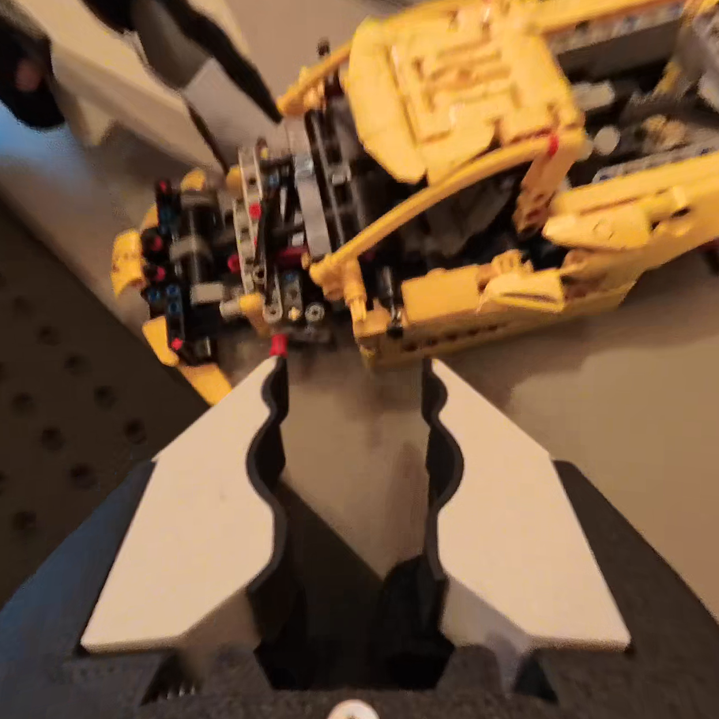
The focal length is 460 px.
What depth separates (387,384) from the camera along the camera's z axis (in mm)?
188

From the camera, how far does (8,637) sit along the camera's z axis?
0.193 ft

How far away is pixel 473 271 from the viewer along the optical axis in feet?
0.517

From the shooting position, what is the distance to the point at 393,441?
0.178m

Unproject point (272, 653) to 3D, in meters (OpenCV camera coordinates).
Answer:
(-0.027, 0.090, 0.132)

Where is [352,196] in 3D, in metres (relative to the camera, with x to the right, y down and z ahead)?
(-0.003, -0.055, 0.168)

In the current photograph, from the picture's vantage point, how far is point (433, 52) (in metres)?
0.157

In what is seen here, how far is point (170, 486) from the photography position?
0.278 feet

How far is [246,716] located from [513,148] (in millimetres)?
148

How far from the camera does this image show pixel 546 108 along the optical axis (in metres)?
0.144

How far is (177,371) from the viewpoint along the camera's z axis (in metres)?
0.195

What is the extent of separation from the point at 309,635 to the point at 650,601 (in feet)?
0.344

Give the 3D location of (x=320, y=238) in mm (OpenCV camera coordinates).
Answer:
(-13, -40, 165)

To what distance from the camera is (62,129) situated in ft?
0.905
